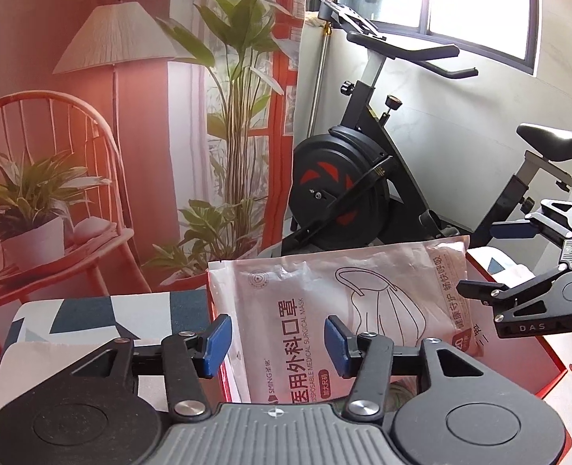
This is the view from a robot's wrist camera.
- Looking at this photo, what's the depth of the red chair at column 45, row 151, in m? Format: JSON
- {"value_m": 0.373}
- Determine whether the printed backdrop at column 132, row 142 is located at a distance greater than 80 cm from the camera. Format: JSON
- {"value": false}
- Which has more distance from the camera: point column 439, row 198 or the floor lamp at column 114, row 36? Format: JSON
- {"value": "point column 439, row 198"}
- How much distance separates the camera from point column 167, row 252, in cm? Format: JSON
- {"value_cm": 68.5}
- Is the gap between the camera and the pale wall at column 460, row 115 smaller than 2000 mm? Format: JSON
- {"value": true}
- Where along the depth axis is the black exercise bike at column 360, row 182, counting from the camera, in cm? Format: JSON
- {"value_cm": 99.3}
